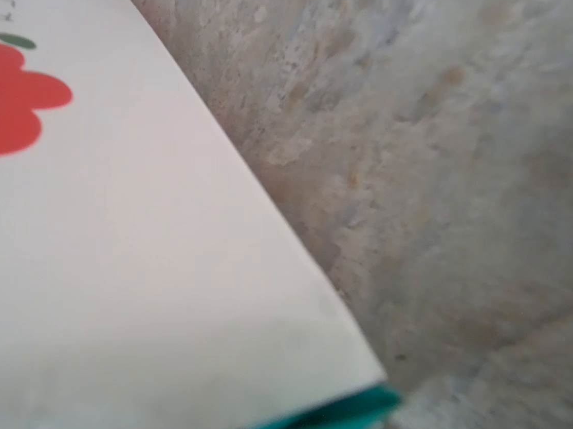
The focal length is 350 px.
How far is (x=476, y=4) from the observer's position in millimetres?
73

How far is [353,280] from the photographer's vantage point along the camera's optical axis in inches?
3.65

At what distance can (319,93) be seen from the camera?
3.83 inches

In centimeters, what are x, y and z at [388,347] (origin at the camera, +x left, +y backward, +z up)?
(-2.3, -8.7, -2.9)

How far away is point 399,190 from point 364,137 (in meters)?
0.015

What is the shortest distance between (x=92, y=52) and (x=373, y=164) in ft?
0.312

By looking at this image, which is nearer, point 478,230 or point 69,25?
point 478,230

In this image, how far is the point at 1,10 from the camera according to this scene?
0.096 meters

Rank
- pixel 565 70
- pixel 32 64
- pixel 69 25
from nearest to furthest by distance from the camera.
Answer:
pixel 565 70 < pixel 32 64 < pixel 69 25

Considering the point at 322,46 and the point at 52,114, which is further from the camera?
the point at 322,46

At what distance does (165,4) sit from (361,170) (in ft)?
0.412

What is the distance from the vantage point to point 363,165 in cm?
8.9

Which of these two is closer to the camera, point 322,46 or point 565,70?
point 565,70

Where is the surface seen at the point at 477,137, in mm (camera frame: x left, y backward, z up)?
(-35, -74, 14)

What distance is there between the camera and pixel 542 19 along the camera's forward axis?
0.066 metres

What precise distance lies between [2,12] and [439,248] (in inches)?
5.53

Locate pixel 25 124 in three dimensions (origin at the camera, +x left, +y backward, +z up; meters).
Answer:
(0.059, -0.069, 0.019)

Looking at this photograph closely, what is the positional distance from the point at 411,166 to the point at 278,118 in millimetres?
43

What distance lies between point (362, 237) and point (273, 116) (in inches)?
1.77

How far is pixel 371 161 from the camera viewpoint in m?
0.088

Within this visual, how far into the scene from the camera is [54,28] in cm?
10.4

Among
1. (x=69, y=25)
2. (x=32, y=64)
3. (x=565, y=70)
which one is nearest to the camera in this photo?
(x=565, y=70)

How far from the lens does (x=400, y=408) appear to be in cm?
8.6
